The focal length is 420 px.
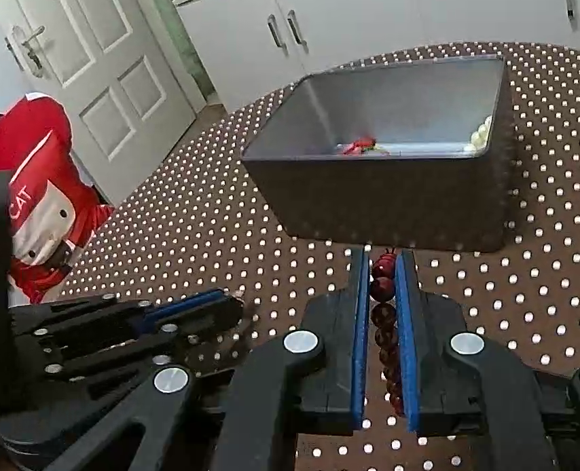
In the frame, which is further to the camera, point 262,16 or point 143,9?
point 143,9

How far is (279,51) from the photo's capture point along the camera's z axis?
1092 millimetres

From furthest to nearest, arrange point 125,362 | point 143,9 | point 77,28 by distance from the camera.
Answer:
point 143,9 > point 77,28 > point 125,362

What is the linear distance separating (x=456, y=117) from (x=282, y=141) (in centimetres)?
11.4

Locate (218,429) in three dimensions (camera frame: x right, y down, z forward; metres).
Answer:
(-0.015, 0.037, 0.073)

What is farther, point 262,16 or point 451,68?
point 262,16

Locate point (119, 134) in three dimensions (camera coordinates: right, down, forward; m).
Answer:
(-0.851, -0.452, 1.906)

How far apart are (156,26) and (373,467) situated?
2382mm

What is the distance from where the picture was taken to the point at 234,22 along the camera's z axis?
1086 mm

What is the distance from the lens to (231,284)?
27.0cm

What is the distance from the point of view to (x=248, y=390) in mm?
73

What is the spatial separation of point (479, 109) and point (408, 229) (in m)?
0.094

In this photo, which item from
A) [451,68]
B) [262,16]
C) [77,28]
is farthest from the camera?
[77,28]

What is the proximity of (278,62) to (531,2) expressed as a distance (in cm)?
70.1

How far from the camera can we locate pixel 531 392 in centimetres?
6.0

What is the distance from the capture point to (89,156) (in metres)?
1.768

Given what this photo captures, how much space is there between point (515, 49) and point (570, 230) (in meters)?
0.222

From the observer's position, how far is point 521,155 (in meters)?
0.234

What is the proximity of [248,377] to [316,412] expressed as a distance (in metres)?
0.014

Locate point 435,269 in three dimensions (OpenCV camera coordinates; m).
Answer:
(0.075, 0.019, 0.211)

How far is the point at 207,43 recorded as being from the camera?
1.209 m

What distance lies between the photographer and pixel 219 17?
1105mm

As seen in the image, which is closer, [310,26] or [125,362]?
[125,362]
